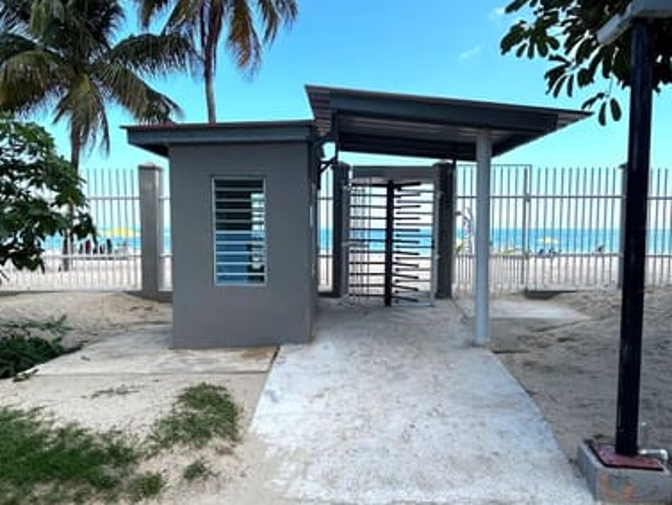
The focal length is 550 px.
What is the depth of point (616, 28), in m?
3.00
